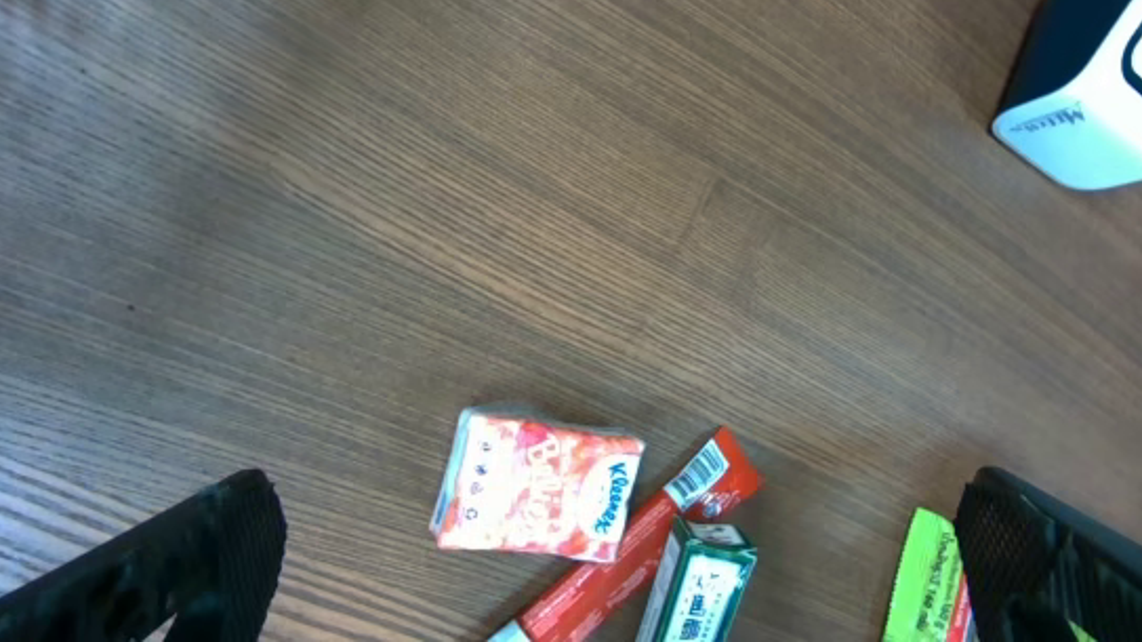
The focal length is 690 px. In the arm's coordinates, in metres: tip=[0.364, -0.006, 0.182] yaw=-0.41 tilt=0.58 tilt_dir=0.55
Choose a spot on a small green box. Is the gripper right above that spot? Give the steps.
Small green box: at (709, 558)
Going straight down, the gripper lands at: (450, 351)
Error right in the picture ≈ 0.102 m
Error up in the picture ≈ -0.083 m
Picture right, in the arm's axes = (cos(yaw), sin(yaw)) = (cos(-0.41), sin(-0.41)) = (0.917, -0.399)
Picture up, in the arm's axes = (-sin(yaw), cos(yaw)) = (0.399, 0.917)
Move = error right × picture right + error up × picture up = 0.102 × (0.917, -0.399) + (-0.083) × (0.399, 0.917) = (0.060, -0.117) m
Target = tip + move = (0.364, -0.006) + (0.060, -0.117) = (0.424, -0.123) m
Length of the move = √(0.060² + (-0.117)²) = 0.131 m
Lined up (within 0.02 m)? 0.131 ≥ 0.02, so no
